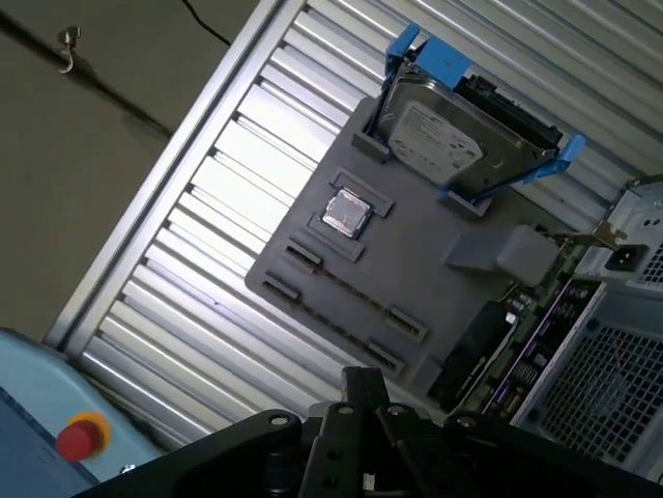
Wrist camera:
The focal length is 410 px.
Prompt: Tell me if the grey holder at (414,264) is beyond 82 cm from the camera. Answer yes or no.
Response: no

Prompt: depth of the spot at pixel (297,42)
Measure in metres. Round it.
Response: 0.38 m

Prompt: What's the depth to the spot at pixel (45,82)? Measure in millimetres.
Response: 1137 mm

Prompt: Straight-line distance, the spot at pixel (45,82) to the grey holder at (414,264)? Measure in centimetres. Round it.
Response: 127 cm

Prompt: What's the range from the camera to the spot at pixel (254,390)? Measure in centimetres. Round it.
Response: 38 cm

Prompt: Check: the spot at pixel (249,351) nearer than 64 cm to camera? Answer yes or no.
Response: yes

